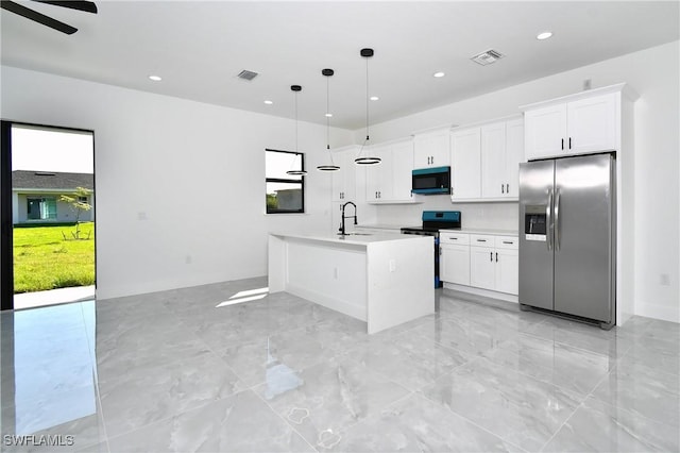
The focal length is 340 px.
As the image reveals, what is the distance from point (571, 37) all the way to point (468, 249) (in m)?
2.66

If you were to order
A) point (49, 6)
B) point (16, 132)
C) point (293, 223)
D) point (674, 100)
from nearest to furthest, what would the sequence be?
point (49, 6) < point (674, 100) < point (16, 132) < point (293, 223)

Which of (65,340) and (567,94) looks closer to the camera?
(65,340)

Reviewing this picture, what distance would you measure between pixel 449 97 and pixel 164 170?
4.55 metres

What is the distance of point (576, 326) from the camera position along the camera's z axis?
139 inches

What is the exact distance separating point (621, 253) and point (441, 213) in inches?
97.4

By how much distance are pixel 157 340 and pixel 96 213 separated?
97.8 inches

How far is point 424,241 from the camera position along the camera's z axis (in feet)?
12.7

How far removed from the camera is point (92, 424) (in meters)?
1.95

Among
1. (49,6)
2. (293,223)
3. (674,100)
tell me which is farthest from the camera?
(293,223)

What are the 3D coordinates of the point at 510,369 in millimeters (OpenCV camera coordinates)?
(1285, 1077, 2576)

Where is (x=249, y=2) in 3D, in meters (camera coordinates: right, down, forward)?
(-0.76, -1.86, 2.84)

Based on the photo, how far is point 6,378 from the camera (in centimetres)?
249

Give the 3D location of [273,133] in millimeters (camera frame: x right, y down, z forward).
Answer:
(-1240, -1736, 6383)

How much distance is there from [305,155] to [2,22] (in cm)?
444

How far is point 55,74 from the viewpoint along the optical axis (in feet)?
14.4

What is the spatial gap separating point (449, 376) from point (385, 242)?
1.40 meters

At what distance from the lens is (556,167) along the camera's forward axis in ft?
12.2

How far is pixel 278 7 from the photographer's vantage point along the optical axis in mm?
2914

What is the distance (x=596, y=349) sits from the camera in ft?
9.64

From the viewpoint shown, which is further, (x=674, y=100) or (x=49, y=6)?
(x=674, y=100)

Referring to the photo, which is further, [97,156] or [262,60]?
[97,156]

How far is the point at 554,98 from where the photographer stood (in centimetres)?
421
